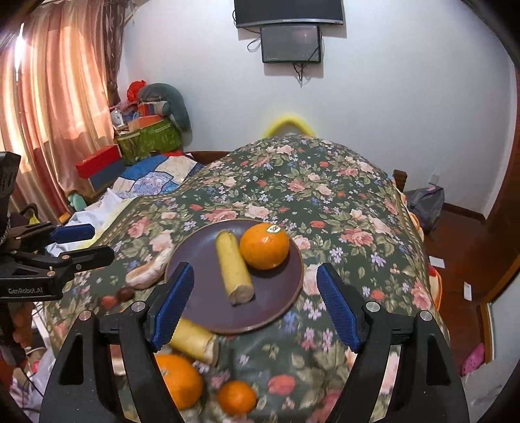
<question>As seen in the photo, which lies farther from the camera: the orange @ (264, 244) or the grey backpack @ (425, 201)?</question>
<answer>grey backpack</answer>
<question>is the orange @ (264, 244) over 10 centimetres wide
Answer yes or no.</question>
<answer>No.</answer>
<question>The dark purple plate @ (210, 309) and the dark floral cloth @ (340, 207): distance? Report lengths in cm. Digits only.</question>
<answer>32.5</answer>
